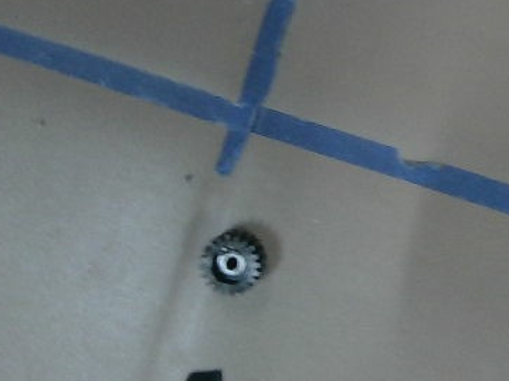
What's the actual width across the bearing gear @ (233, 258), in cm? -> About 2.4 centimetres
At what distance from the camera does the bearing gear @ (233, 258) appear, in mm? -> About 234 millimetres
